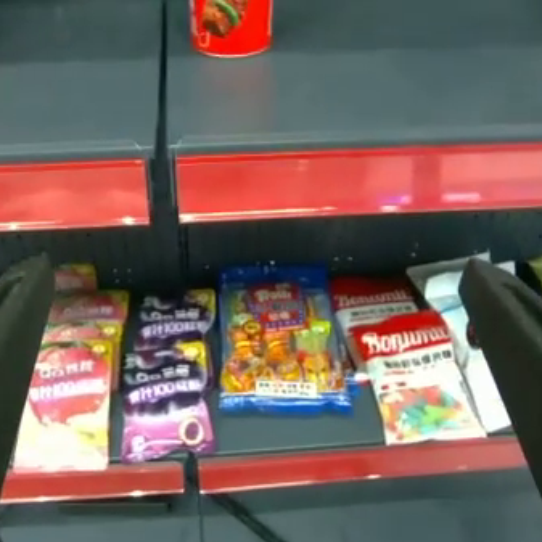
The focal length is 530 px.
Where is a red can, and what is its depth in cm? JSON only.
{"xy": [219, 37], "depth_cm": 40.9}
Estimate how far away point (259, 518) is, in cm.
96.0
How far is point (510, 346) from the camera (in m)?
0.11
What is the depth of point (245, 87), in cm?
37.9
